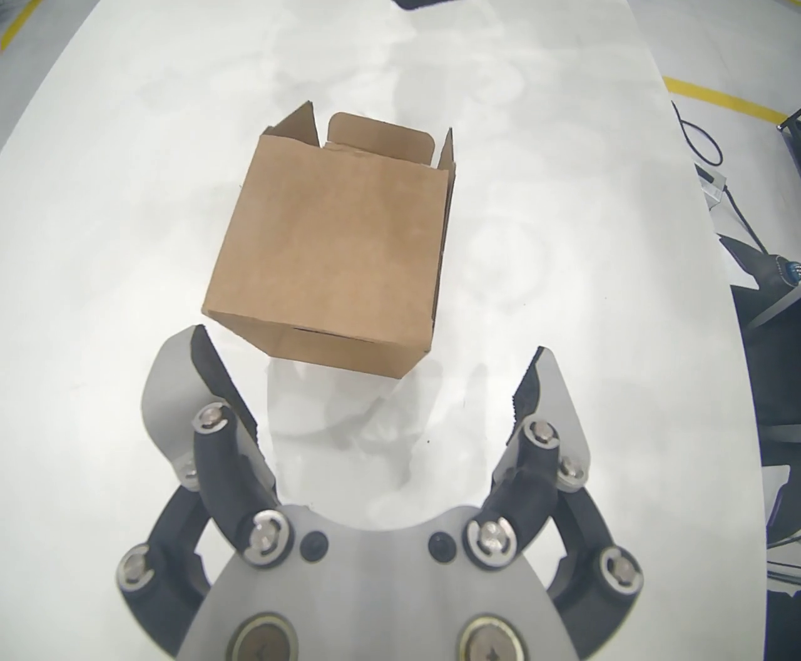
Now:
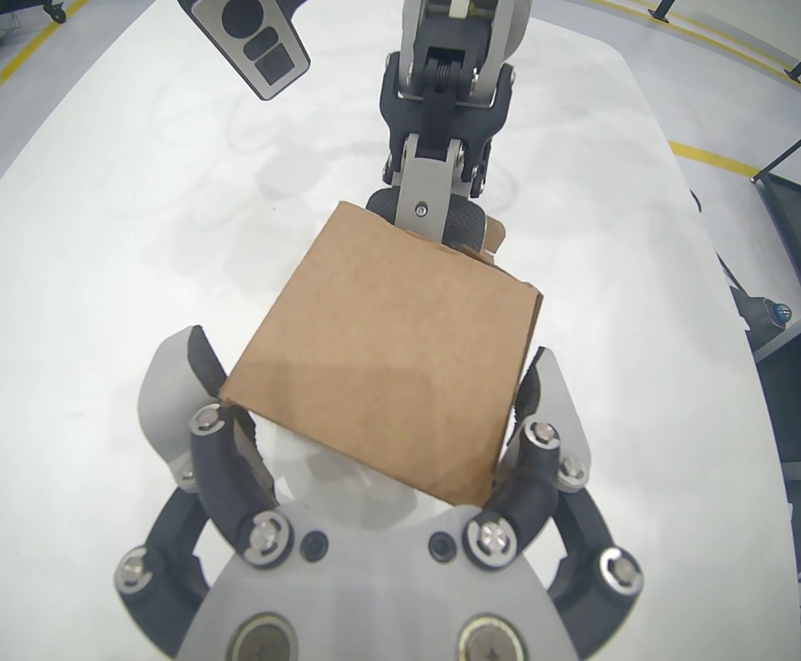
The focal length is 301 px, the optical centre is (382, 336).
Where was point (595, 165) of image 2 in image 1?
[583, 118]
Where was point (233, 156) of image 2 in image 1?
[202, 136]
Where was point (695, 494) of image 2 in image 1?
[664, 456]
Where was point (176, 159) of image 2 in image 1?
[147, 145]
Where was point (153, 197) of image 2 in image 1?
[127, 186]
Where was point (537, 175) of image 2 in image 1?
[517, 133]
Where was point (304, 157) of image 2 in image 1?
hidden
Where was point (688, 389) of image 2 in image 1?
[665, 352]
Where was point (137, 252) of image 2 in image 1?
[117, 242]
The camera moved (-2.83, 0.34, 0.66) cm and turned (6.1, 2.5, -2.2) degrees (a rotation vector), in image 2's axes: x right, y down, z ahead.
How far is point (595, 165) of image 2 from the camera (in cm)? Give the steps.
Same point in image 1: (583, 118)
Lens distortion: too large to triangulate
Estimated depth ≈ 27.5 cm
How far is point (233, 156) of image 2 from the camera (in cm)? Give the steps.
Same point in image 1: (202, 136)
Lens distortion: too large to triangulate
Estimated depth ≈ 21.8 cm
